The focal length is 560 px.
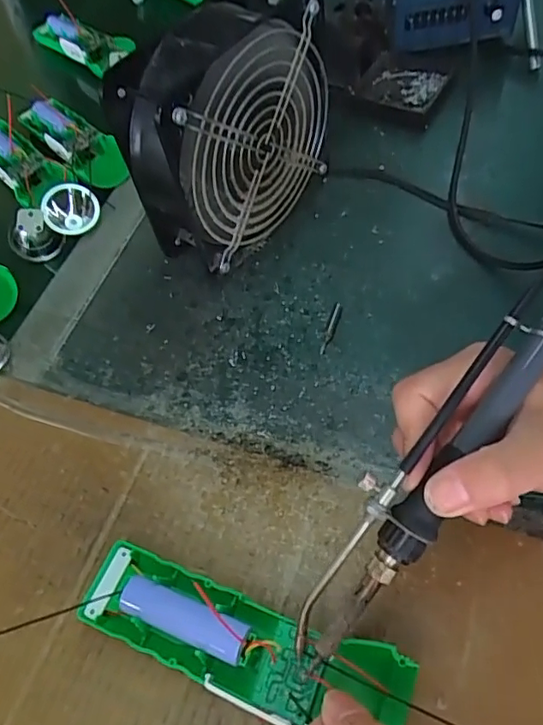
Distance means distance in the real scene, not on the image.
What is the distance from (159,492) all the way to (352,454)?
0.374 ft

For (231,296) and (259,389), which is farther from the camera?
(231,296)

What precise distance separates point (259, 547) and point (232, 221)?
0.671 feet

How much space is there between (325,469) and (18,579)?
0.584ft

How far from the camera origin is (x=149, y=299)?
397 mm

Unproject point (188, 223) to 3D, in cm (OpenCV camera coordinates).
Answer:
(-5.3, -9.0, 36.0)

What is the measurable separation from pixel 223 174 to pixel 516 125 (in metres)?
0.253

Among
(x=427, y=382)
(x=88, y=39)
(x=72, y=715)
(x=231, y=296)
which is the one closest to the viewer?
(x=427, y=382)

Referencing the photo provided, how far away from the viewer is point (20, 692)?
0.274 metres

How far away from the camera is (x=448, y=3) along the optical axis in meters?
0.405

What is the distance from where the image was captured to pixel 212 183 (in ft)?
1.096

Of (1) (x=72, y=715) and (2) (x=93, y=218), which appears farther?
(2) (x=93, y=218)

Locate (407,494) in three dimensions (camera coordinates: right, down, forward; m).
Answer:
(0.058, 0.056, 0.238)

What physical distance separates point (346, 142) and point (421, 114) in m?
0.064

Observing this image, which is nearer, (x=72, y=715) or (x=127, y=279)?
(x=72, y=715)

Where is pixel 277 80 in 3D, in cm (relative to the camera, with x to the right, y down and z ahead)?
(0.3, -16.3, 32.3)

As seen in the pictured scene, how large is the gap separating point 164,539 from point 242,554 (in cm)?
4.5

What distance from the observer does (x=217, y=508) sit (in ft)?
1.030

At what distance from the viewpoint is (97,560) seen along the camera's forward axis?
11.98 inches

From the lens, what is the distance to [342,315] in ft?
1.231

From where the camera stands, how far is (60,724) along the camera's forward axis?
0.872 feet

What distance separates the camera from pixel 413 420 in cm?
24.0

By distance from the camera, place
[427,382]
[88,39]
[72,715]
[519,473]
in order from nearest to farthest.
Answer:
1. [519,473]
2. [427,382]
3. [72,715]
4. [88,39]
